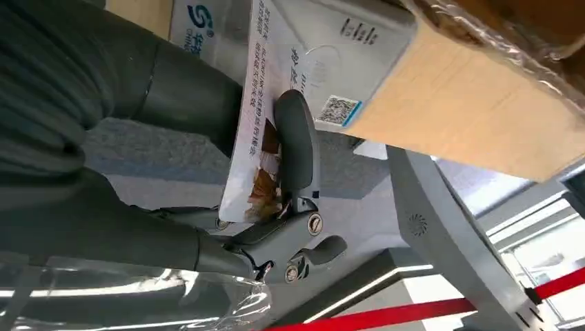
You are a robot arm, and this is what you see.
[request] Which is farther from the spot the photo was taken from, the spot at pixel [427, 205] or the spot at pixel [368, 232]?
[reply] the spot at pixel [368, 232]
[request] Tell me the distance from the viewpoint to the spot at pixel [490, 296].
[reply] approx. 36.7 inches
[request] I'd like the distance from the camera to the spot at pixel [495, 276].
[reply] approx. 39.8 inches
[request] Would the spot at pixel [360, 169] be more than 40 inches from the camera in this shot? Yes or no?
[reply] yes
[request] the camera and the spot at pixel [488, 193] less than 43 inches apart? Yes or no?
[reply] no
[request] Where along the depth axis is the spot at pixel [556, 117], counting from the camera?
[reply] approx. 13.2 inches
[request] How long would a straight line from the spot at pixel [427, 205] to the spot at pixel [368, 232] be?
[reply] approx. 53.9 inches
